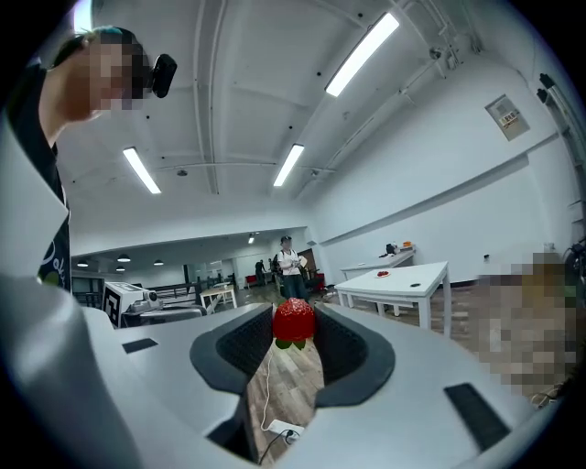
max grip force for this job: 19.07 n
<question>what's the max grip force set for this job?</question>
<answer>19.07 n</answer>
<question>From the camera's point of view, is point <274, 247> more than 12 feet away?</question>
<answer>yes</answer>
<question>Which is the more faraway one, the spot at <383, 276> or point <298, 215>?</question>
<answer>point <298, 215></answer>
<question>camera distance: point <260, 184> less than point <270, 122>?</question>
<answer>no</answer>
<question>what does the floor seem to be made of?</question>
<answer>it looks like wood or wood-effect planks.</answer>
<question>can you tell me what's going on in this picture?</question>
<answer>a gripper is holding a red strawberry in a big white room with tables, strip lights and a few people around.</answer>
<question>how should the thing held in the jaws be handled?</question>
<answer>grip it gently so the jaws don't squash it or let it slip.</answer>
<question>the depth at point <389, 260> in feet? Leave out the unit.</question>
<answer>6.0</answer>
